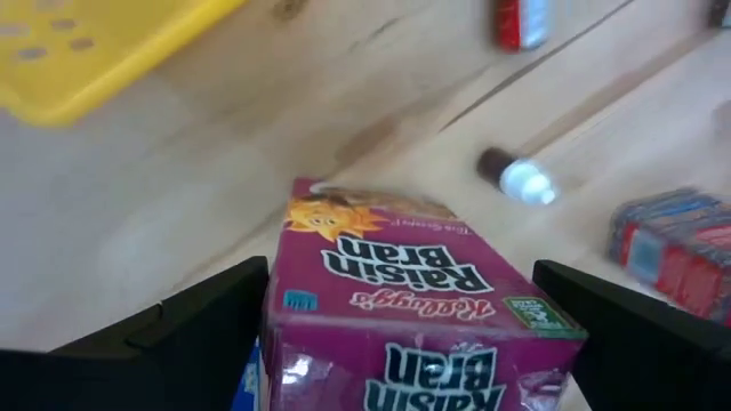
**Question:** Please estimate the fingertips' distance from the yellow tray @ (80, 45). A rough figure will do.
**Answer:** Looks like 5 inches.

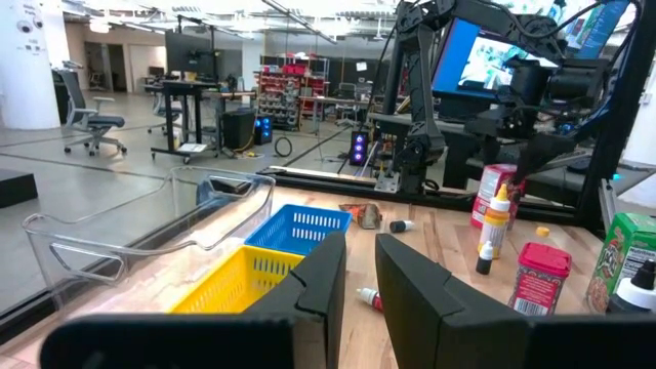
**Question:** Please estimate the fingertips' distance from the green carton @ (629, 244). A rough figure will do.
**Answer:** Looks like 17 inches.

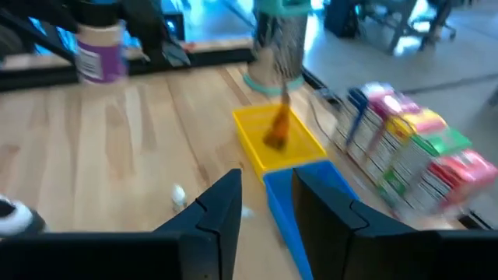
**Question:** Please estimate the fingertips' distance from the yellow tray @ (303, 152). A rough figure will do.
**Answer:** Looks like 14 inches.

